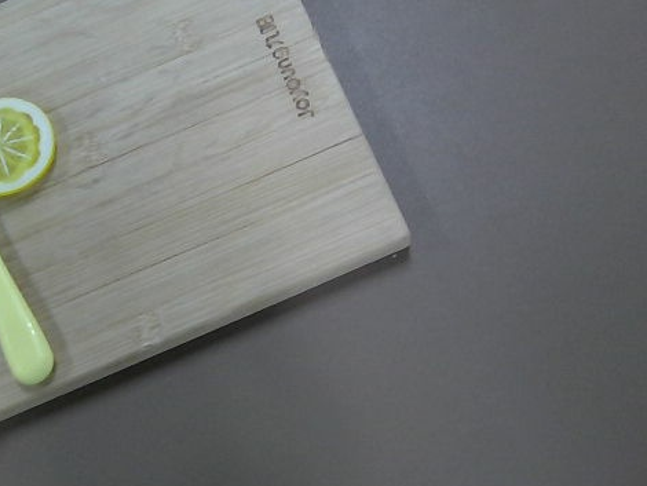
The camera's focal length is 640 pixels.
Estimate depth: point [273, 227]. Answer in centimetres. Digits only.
33.6

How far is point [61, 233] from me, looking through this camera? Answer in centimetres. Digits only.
34.6

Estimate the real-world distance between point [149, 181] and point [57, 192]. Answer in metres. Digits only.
0.052

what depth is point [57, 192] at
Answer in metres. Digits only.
0.353

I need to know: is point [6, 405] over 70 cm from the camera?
No.

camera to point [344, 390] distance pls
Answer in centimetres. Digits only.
32.6

